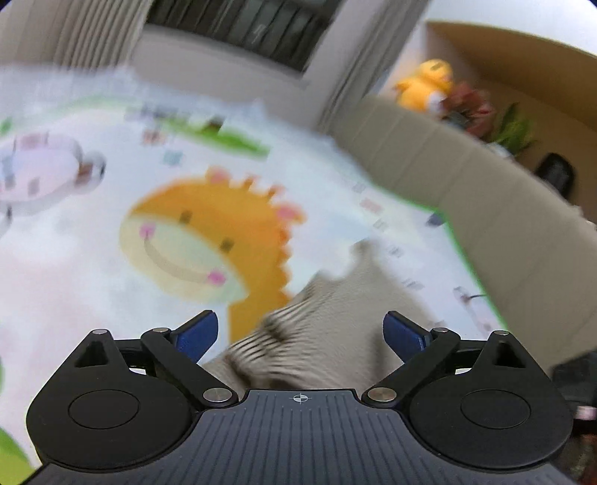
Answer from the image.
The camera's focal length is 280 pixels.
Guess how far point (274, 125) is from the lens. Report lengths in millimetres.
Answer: 979 millimetres.
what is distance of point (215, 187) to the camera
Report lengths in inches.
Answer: 15.4 inches.
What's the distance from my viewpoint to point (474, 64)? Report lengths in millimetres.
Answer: 1086 millimetres.
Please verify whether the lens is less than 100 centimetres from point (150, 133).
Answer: Yes.
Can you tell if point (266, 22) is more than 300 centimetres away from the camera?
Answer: No.
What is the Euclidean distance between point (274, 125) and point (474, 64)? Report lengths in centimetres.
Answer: 124.7 centimetres.
